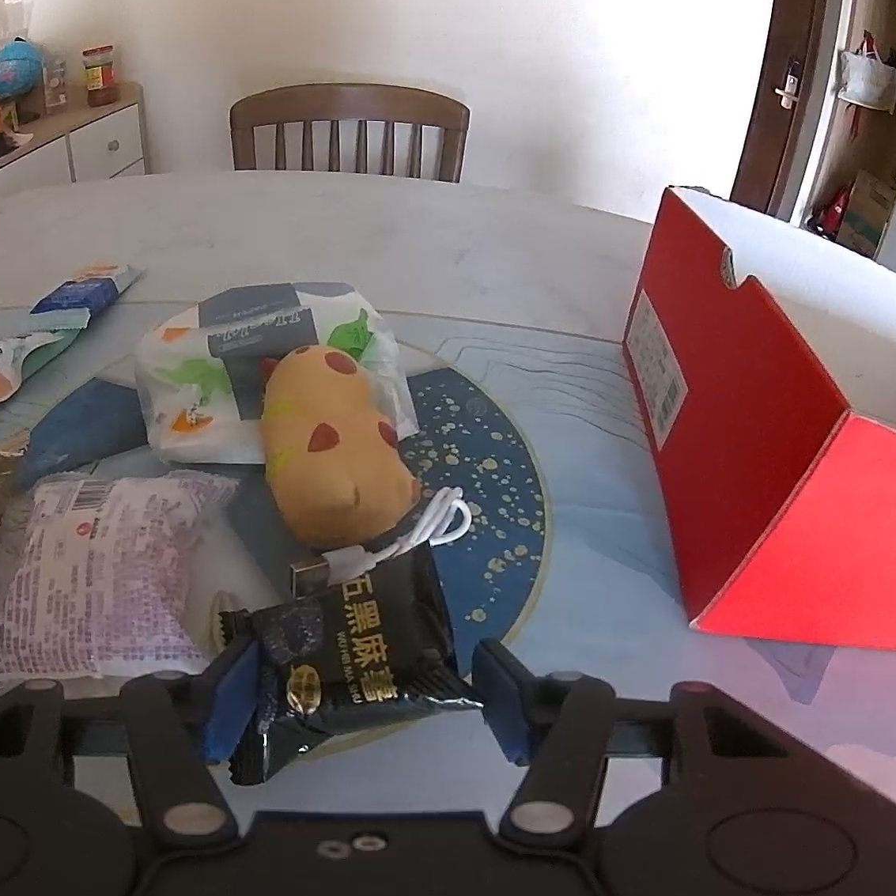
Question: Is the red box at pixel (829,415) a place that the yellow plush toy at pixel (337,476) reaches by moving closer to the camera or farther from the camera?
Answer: closer

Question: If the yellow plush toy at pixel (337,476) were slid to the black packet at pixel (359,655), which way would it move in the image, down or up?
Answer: down

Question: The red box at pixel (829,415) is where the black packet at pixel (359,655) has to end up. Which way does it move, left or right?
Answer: right

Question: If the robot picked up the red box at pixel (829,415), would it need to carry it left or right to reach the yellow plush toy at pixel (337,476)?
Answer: left

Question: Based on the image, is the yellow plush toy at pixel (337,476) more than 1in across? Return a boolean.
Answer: true

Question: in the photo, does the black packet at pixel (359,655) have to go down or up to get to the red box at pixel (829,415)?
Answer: up

